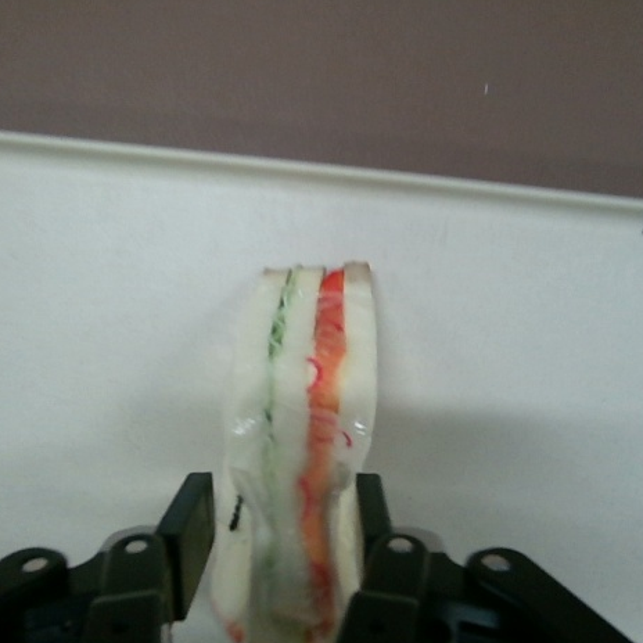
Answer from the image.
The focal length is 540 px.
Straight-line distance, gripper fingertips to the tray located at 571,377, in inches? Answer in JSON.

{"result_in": 5.7}

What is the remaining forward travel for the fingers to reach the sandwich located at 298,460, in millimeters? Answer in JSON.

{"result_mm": 11}

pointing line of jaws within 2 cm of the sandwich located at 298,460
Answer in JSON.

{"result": true}

